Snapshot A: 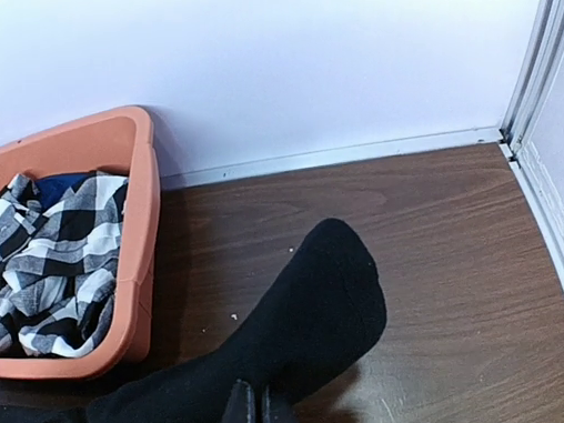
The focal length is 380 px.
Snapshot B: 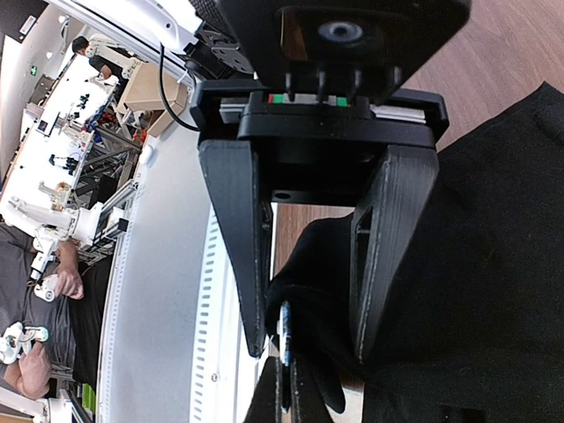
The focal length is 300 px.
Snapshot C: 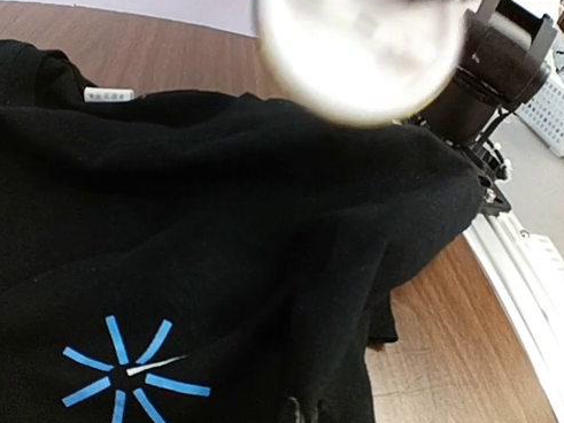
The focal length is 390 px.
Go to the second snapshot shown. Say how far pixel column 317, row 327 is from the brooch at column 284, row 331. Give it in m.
0.020m

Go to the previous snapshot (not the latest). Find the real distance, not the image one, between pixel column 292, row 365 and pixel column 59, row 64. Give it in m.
That's roughly 4.588m.

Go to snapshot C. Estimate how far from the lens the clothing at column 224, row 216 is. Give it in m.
About 0.168m from the camera.

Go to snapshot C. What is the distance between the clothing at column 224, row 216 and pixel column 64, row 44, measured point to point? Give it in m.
My estimate is 0.233m.

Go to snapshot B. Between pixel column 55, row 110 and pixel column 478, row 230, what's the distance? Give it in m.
Looks like 3.875m.

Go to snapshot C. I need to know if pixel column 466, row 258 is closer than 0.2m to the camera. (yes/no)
no

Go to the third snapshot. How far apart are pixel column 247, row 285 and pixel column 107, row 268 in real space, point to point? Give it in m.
Around 0.053m.

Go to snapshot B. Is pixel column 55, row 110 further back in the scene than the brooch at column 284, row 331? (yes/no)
yes

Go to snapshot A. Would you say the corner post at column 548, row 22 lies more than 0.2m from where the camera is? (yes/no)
yes

